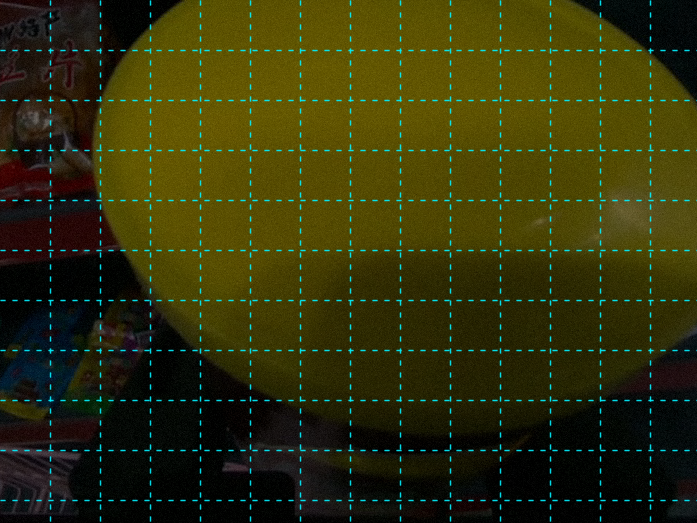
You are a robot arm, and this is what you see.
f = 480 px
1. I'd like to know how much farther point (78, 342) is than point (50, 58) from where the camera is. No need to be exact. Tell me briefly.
Estimated 35 cm.
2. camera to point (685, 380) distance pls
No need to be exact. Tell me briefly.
73 cm or so.
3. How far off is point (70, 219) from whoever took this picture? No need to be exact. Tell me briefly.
42 cm from the camera.
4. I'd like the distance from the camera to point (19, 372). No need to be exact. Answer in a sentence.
The depth is 75 cm.
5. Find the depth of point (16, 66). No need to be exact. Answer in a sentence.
The depth is 44 cm.
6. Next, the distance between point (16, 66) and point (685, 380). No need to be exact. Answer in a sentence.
I get 94 cm.
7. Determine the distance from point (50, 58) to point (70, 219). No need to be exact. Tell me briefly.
Straight line: 17 cm.
